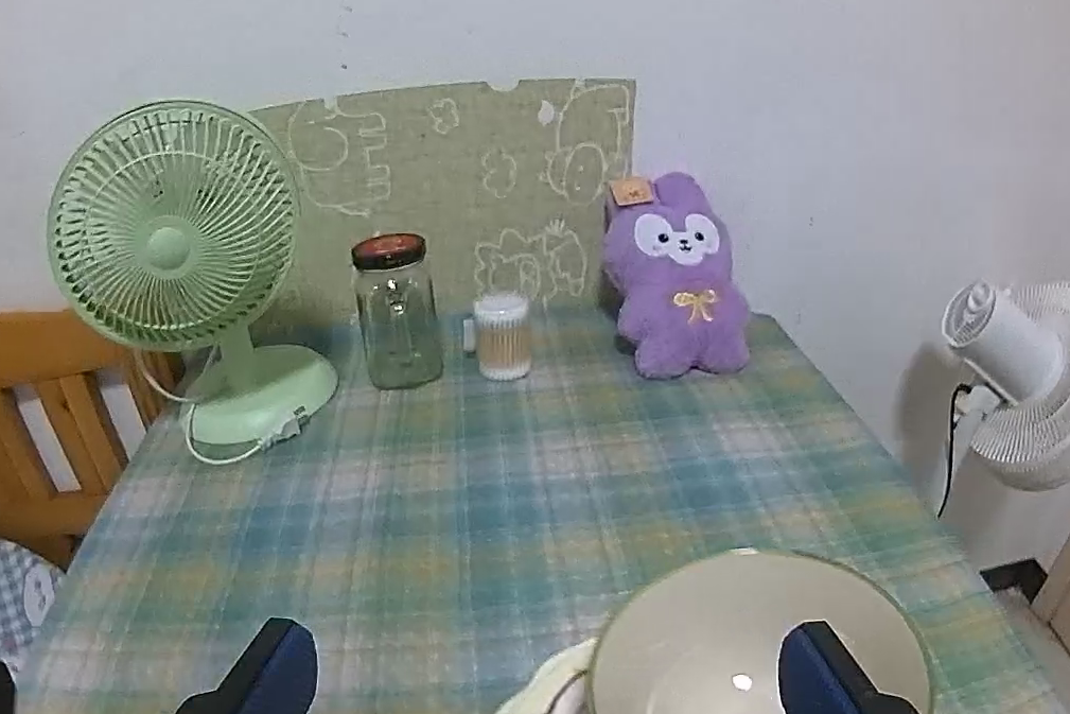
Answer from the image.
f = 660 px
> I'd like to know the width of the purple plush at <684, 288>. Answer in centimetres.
13.0
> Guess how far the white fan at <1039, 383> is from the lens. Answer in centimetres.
63.6
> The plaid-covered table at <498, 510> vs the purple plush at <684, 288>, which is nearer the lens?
plaid-covered table
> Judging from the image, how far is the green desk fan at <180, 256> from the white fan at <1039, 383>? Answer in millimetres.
911
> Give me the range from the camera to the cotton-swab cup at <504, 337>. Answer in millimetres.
617
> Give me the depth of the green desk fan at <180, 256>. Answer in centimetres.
42.1
